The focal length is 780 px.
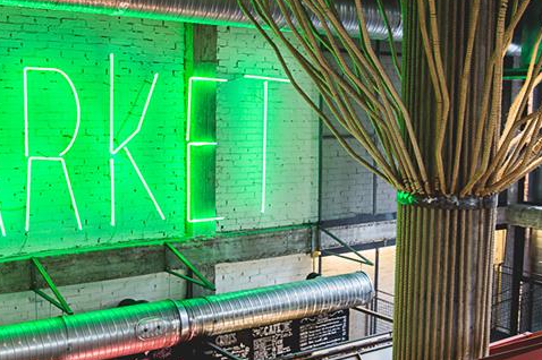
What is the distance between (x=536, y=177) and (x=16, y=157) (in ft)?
26.9

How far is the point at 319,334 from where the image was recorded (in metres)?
9.97

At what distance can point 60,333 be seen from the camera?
24.0 ft

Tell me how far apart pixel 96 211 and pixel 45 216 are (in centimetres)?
56

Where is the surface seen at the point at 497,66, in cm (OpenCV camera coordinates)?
(102, -51, 349)

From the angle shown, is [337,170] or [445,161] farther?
[337,170]

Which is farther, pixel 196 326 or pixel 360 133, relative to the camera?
pixel 196 326

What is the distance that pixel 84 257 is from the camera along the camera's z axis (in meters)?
8.30

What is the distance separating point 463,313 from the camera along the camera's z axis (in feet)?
13.2

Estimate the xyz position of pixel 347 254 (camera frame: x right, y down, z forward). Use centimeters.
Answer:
(104, 101, 1055)

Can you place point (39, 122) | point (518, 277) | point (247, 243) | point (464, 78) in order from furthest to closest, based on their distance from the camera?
1. point (518, 277)
2. point (247, 243)
3. point (39, 122)
4. point (464, 78)

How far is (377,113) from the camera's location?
156 inches

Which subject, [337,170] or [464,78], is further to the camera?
[337,170]

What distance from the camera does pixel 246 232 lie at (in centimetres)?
952

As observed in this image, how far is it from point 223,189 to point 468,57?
20.3ft

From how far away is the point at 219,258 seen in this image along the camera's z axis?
926 centimetres

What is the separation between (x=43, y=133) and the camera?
26.2 ft

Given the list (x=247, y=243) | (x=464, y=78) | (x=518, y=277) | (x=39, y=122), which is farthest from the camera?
(x=518, y=277)

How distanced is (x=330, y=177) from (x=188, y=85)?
2.45 meters

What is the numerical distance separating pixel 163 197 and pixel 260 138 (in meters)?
1.49

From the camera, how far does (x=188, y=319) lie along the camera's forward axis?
26.5 ft

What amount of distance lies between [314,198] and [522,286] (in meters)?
4.59

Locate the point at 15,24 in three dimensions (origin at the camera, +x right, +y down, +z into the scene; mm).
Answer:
(-2522, -1539, 7764)
